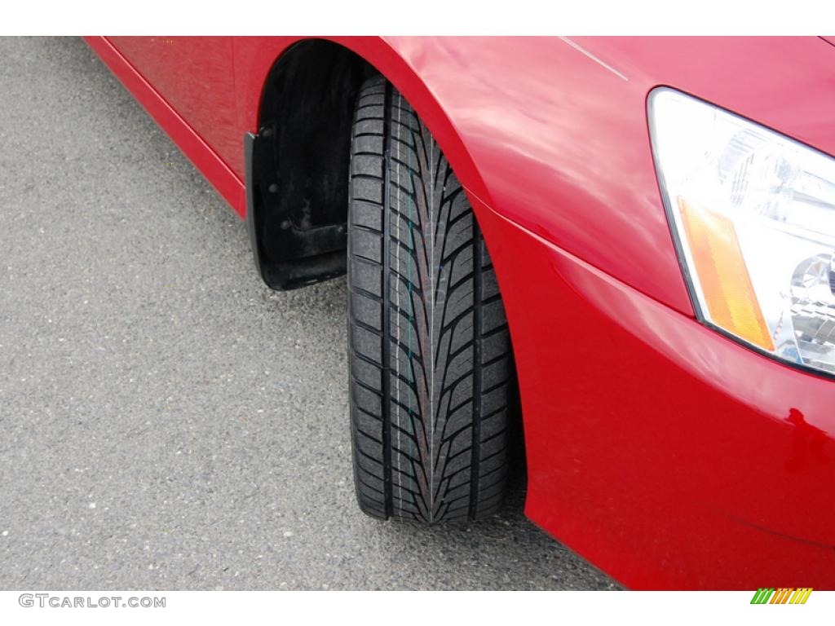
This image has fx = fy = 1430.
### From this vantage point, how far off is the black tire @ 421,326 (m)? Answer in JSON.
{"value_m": 1.82}

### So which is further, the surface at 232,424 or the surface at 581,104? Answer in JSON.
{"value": "surface at 232,424"}

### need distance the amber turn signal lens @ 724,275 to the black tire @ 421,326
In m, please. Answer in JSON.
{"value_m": 0.44}

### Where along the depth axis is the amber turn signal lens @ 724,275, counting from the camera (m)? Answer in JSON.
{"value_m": 1.52}

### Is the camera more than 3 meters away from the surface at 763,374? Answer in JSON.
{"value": false}

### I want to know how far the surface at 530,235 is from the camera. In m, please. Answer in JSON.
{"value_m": 1.60}

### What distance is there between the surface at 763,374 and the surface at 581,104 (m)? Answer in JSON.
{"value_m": 0.36}

